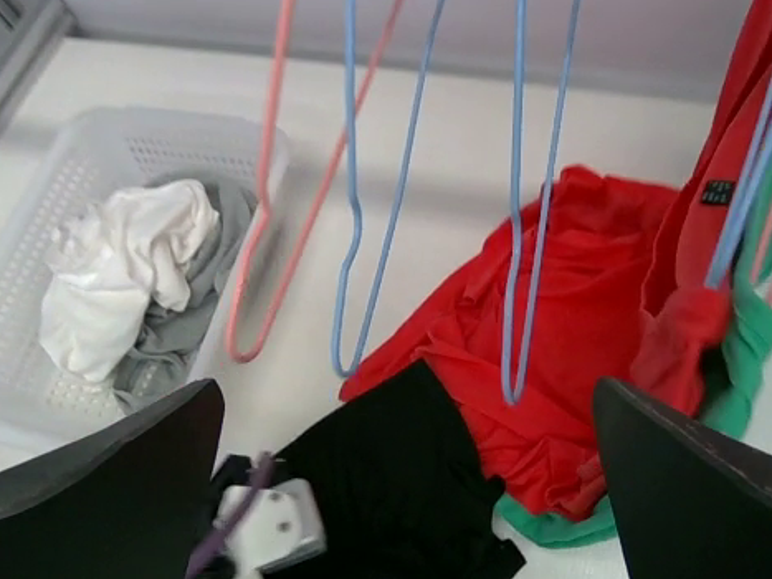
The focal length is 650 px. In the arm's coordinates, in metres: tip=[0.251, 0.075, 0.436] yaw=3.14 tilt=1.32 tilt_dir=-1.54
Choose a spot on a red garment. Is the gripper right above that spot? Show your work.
Red garment: at (534, 442)
Where the gripper would land: (483, 549)
Gap right in the picture ≈ 0.044 m
Gap up in the picture ≈ 0.075 m
Picture right, in the arm's axes = (cos(yaw), sin(yaw)) = (cos(3.14), sin(3.14)) = (-1.000, 0.002)
Picture up, in the arm's axes = (-sin(yaw), cos(yaw)) = (-0.002, -1.000)
Move = gap right * picture right + gap up * picture up = 0.044 * (-1.000, 0.002) + 0.075 * (-0.002, -1.000) = (-0.044, -0.075) m
Target = tip + move = (0.251, 0.075) + (-0.044, -0.075) = (0.207, 0.000) m
Length of the move = sqrt((-0.044)^2 + (-0.075)^2) = 0.087 m
Lined up (within 0.02 m)? 0.087 >= 0.02, so no
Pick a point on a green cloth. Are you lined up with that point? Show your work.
Green cloth: at (733, 382)
Where the gripper would land: (483, 549)
Gap right in the picture ≈ 0.100 m
Gap up in the picture ≈ 0.024 m
Picture right, in the arm's axes = (cos(yaw), sin(yaw)) = (cos(3.14), sin(3.14)) = (-1.000, 0.002)
Picture up, in the arm's axes = (-sin(yaw), cos(yaw)) = (-0.002, -1.000)
Move = gap right * picture right + gap up * picture up = 0.100 * (-1.000, 0.002) + 0.024 * (-0.002, -1.000) = (-0.100, -0.024) m
Target = tip + move = (0.251, 0.075) + (-0.100, -0.024) = (0.151, 0.051) m
Length of the move = sqrt((-0.100)^2 + (-0.024)^2) = 0.103 m
Lined up (within 0.02 m)? 0.103 >= 0.02, so no
